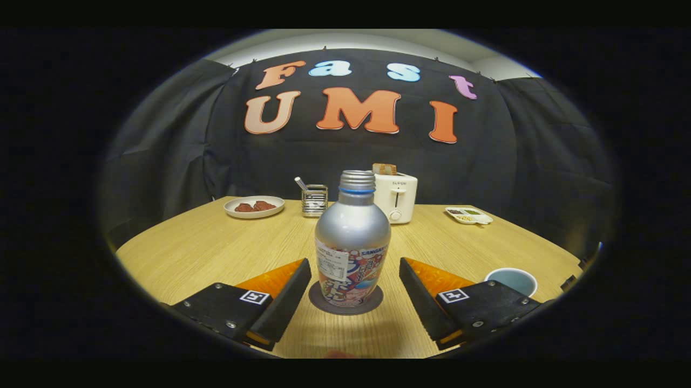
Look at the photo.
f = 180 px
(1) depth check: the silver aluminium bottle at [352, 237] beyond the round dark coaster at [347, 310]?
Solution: No
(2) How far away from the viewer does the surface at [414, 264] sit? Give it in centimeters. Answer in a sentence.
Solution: The camera sees the surface at [414, 264] at a depth of 12.5 cm.
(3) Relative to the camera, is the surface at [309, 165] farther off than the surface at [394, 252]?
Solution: Yes
